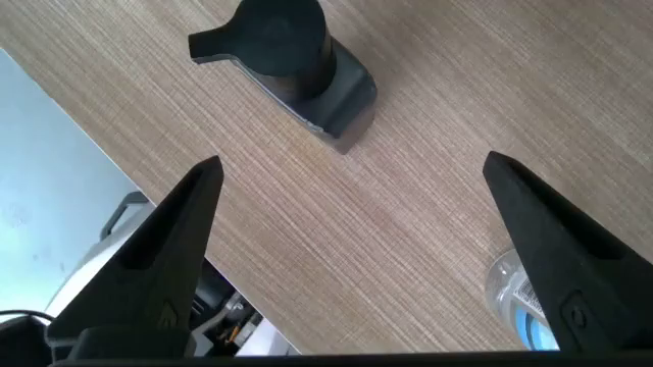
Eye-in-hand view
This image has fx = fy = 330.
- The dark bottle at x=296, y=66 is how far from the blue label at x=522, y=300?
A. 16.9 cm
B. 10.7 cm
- A.
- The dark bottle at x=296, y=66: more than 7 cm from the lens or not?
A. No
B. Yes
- B.
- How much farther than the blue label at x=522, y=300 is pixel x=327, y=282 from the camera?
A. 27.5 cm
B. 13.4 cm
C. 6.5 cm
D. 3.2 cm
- C.
